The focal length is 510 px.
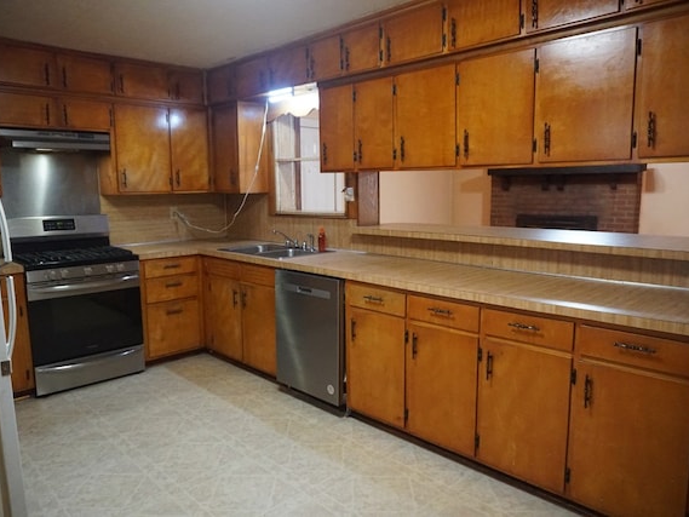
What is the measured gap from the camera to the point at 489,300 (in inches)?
95.8

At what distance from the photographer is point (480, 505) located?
2.36 m

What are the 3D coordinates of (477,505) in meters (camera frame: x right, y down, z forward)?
(0.61, 1.13, 2.36)

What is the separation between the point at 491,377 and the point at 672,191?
4354 millimetres

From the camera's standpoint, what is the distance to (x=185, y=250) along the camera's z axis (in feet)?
14.1

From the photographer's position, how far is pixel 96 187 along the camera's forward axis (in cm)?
434

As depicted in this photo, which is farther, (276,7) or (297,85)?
(297,85)

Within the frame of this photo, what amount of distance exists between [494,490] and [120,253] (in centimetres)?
311

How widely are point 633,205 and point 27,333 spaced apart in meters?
5.81

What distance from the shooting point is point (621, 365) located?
2.07 m

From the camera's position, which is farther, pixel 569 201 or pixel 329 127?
pixel 569 201

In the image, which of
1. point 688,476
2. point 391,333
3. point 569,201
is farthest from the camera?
point 569,201

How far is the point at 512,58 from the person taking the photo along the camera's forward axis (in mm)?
2675

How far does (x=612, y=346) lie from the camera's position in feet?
6.86

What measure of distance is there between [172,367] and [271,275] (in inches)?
51.6

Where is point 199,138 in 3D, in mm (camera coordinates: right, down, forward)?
(-1344, -1108, 4713)

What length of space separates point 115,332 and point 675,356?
3.61 metres

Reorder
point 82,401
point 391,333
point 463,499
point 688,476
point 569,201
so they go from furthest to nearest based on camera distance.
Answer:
1. point 569,201
2. point 82,401
3. point 391,333
4. point 463,499
5. point 688,476

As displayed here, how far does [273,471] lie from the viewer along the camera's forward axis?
8.72 ft

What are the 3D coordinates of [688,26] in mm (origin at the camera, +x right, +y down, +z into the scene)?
(1417, -958, 2148)

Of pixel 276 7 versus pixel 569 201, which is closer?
pixel 276 7

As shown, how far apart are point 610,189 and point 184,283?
4600mm

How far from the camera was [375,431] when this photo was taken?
3083 millimetres
